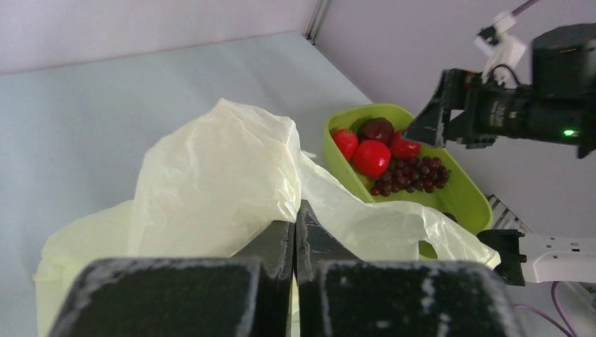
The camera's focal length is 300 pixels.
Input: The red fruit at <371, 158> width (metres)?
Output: 0.071 m
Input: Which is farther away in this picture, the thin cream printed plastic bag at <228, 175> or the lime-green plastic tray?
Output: the lime-green plastic tray
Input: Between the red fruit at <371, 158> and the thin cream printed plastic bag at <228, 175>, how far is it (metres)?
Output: 0.508 m
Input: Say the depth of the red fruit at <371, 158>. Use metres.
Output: 0.624 m
